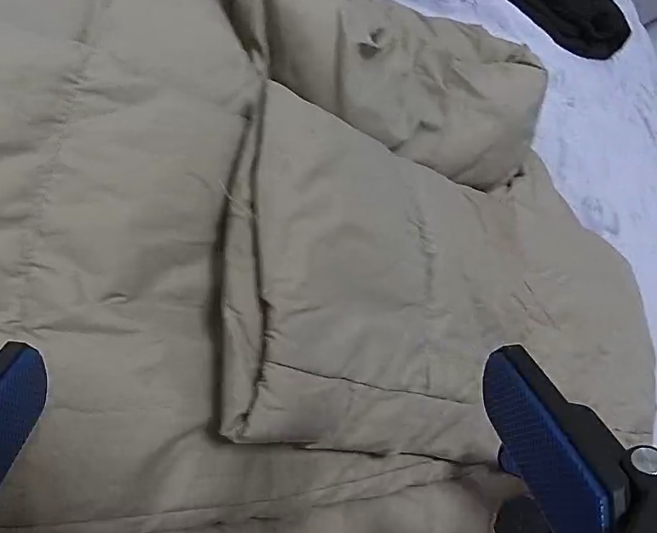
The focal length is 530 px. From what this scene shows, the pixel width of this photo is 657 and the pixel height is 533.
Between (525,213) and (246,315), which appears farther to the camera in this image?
(525,213)

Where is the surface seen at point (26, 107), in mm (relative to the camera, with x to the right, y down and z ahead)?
(-95, -48, 140)

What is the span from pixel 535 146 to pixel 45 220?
1.295 ft

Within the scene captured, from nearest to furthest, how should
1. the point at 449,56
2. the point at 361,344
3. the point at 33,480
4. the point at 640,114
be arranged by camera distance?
the point at 33,480 → the point at 361,344 → the point at 449,56 → the point at 640,114

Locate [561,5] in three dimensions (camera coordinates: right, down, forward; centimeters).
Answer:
(30.8, -31.6, 56.2)

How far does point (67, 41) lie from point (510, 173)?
0.264 meters

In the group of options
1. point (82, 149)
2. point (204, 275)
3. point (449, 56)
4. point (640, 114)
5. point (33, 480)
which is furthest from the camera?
point (640, 114)

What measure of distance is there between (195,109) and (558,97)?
43.3cm

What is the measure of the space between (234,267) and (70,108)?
0.257 feet

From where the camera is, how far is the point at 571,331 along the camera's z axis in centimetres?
29.7

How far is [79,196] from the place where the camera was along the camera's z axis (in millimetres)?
150

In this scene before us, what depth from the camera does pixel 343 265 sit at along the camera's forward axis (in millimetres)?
211

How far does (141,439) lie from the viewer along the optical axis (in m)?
0.149

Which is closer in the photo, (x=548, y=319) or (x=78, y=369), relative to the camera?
(x=78, y=369)

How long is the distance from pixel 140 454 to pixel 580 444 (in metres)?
0.124

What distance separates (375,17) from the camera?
25.9 cm

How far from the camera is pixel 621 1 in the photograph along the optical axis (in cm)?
90.3

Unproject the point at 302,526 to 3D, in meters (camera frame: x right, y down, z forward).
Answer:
(-0.008, 0.106, 0.195)

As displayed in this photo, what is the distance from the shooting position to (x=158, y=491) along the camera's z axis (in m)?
0.150

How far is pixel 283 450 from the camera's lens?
18.3 centimetres

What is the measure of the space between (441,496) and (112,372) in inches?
6.85

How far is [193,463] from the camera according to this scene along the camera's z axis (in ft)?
0.519

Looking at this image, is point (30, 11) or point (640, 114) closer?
point (30, 11)
